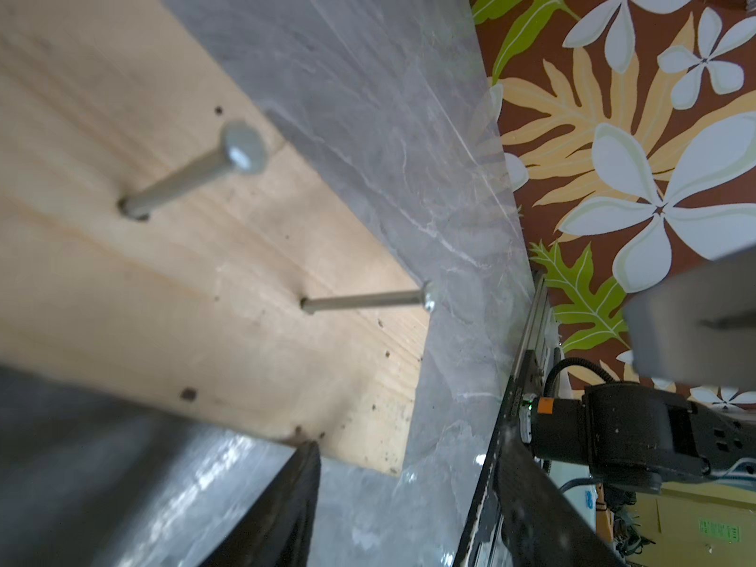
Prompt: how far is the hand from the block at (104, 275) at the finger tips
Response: 3.7 inches

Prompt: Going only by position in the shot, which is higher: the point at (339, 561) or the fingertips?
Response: the fingertips

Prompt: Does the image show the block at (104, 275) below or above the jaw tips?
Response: above

